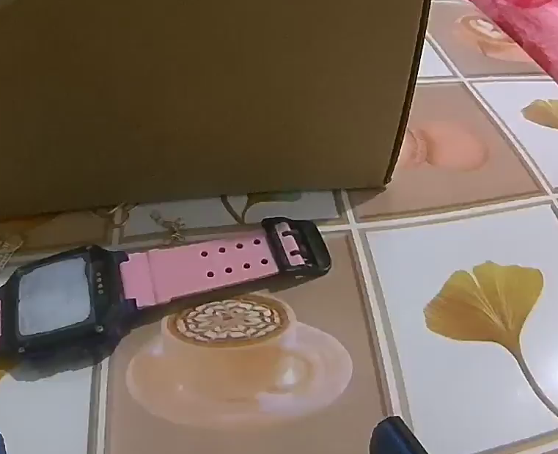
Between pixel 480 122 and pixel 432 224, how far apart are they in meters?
0.082

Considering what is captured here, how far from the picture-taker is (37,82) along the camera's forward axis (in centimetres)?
13.1

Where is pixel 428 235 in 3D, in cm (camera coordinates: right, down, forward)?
(6.3, 0.2, 18.1)

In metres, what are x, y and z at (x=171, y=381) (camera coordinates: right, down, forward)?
(-0.036, 0.052, 0.143)

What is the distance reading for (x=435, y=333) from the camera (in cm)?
15.5

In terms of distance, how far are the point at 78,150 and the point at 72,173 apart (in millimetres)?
13

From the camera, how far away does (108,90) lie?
0.463ft

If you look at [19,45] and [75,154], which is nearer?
[19,45]

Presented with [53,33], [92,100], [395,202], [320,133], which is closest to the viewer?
[53,33]

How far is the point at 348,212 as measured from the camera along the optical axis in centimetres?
18.9

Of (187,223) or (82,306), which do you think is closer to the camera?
(82,306)

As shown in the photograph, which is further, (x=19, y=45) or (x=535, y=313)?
(x=535, y=313)

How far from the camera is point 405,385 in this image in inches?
5.62

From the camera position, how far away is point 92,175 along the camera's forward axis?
171 millimetres

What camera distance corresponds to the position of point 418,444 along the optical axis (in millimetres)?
97

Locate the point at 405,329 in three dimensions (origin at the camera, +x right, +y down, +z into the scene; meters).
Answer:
(0.046, 0.035, 0.156)

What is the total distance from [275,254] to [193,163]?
0.155 ft

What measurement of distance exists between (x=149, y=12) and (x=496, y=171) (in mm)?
168

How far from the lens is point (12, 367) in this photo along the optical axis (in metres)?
0.141

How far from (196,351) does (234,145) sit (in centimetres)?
7.7

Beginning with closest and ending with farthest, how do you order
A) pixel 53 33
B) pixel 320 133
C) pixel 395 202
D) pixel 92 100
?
pixel 53 33
pixel 92 100
pixel 320 133
pixel 395 202

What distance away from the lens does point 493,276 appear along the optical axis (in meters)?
0.169

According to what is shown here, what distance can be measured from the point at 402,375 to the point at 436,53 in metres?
0.211
